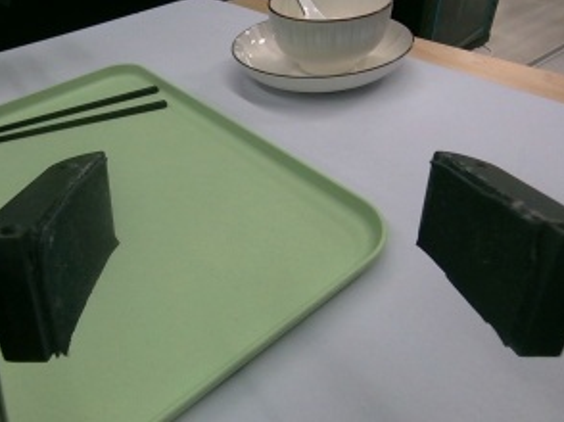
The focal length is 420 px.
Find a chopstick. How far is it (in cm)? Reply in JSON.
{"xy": [150, 91], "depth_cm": 42.4}
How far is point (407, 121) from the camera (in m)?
0.342
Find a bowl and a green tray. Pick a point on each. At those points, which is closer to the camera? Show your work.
Bowl: at (329, 43), depth ~ 35.8 cm
Green tray: at (250, 236), depth ~ 25.6 cm
Compare the depths: 25.6 < 35.8
Closer: green tray
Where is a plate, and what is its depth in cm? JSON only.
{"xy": [378, 64], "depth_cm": 38.5}
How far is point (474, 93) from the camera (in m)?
0.366
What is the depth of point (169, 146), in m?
0.345
